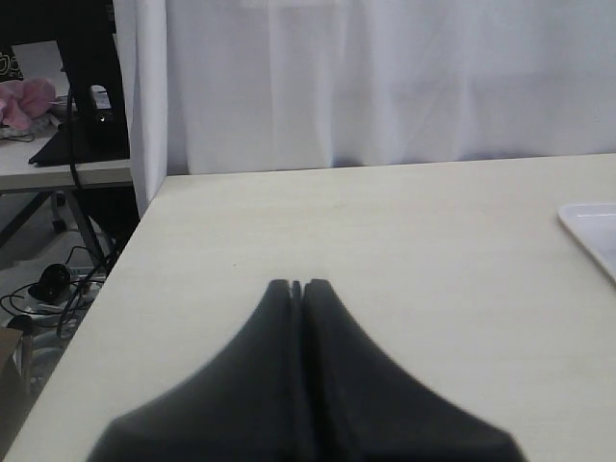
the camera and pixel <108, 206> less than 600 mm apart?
no

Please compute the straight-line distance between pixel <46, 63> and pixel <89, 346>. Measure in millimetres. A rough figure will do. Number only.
805

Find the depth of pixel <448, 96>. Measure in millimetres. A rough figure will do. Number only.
652

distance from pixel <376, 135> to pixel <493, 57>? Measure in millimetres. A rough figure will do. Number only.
179

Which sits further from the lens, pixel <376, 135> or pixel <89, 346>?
pixel <376, 135>

